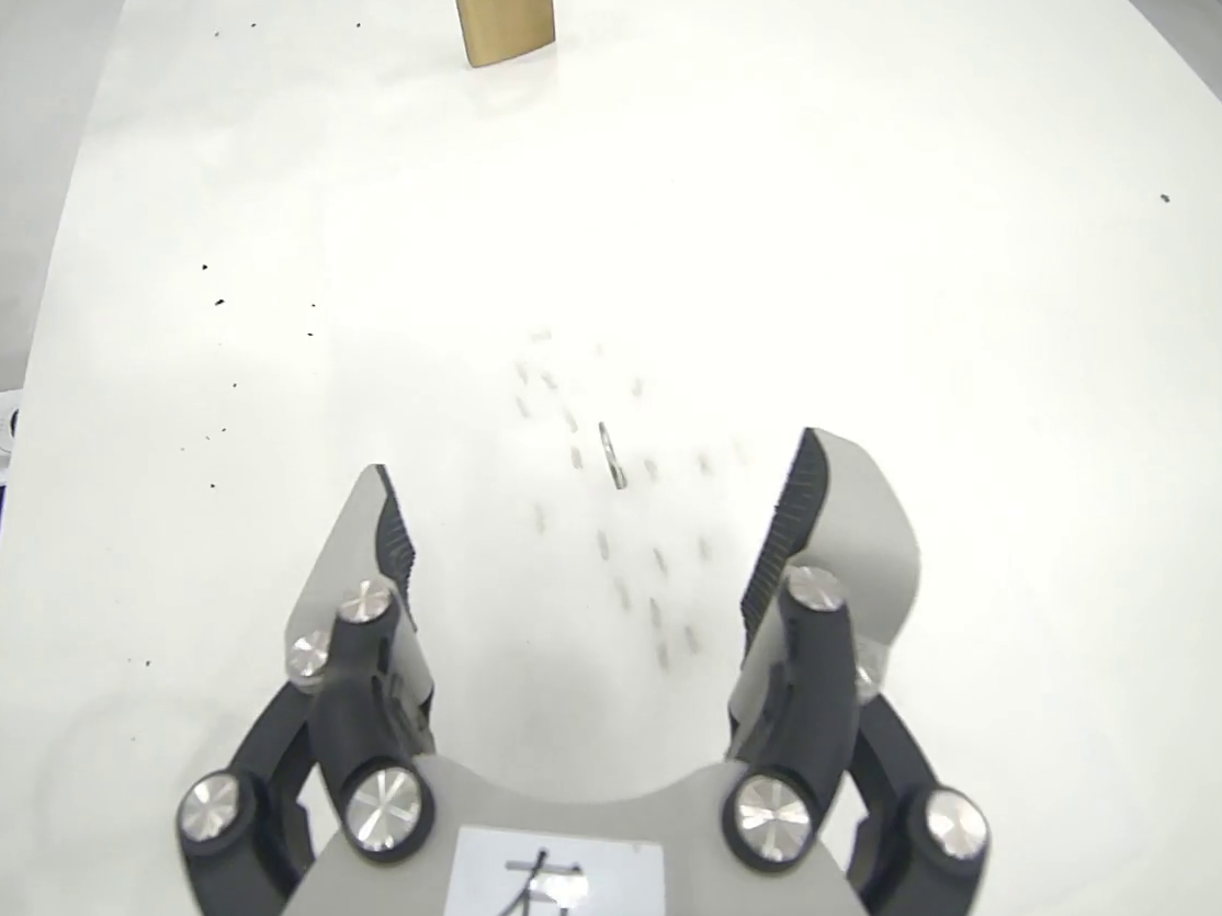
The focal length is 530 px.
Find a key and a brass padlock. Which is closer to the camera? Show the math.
Key: at (611, 455), depth ≈ 17.1 cm
Brass padlock: at (504, 0), depth ≈ 22.8 cm
Compare the depths: 17.1 < 22.8
Closer to the camera: key
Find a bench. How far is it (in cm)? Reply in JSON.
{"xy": [837, 177], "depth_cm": 20.6}
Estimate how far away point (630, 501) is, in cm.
16.5
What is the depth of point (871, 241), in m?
0.194
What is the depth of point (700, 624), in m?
0.151
